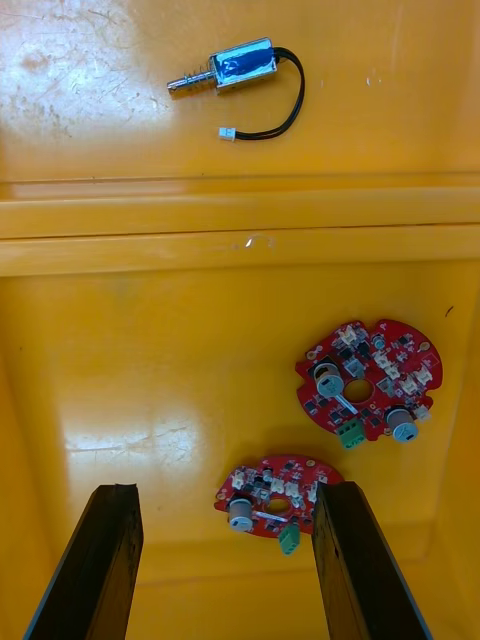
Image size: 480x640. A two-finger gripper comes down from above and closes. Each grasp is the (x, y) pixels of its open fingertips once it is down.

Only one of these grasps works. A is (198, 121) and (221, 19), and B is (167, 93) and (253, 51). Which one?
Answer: A

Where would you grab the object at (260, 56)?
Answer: [[228, 26], [242, 112]]

